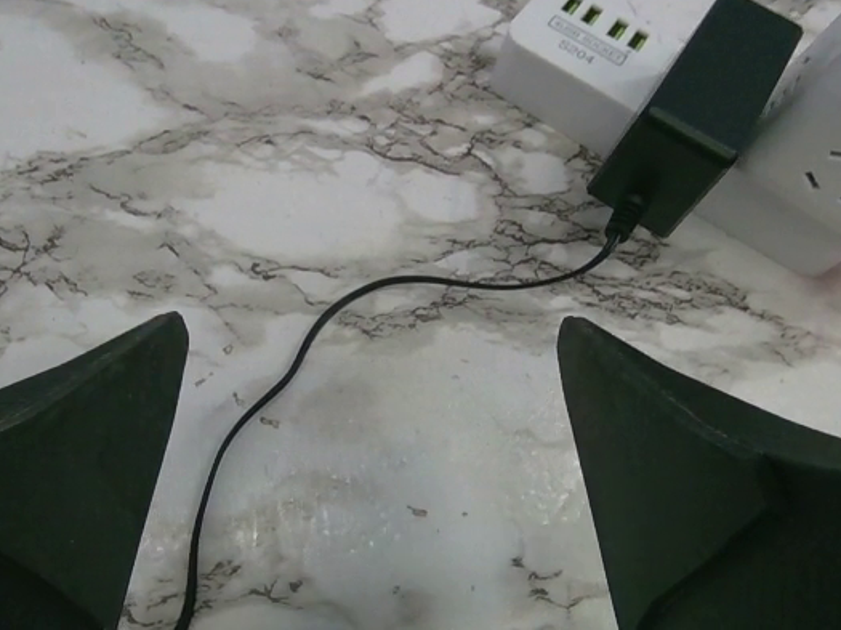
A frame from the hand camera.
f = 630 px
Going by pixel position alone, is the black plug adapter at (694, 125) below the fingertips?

no

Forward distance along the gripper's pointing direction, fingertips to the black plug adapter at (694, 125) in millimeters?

63 mm

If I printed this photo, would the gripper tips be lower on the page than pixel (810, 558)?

no

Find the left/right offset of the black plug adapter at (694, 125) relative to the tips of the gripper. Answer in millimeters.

right by 93 mm

